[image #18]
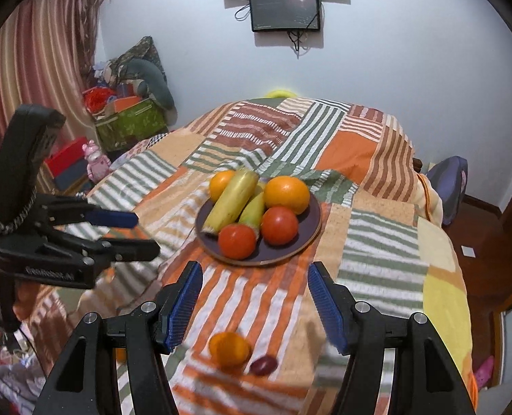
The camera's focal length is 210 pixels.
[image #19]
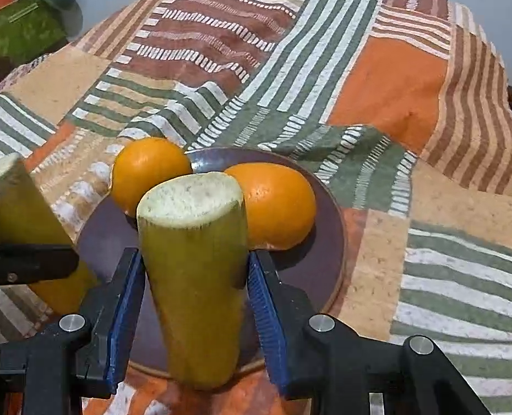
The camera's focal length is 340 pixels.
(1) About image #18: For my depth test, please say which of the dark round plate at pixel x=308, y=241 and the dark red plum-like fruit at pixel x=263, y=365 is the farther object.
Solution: Farther: the dark round plate
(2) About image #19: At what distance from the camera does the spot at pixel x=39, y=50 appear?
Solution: I'd say 46.5 in.
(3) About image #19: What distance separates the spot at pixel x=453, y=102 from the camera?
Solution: Looks like 12.8 in.
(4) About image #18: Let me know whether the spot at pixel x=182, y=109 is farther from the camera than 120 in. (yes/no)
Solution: No.
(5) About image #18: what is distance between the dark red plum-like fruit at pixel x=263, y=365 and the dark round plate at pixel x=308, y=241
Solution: Estimated: 6.4 in.
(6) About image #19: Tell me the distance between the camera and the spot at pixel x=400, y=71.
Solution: Roughly 13.7 in.
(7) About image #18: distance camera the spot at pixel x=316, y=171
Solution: The camera is 16.5 in from the spot at pixel x=316, y=171.
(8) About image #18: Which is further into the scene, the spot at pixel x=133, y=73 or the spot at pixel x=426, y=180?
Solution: The spot at pixel x=133, y=73 is deeper.
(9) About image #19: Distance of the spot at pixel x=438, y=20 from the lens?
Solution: I'd say 15.8 in.
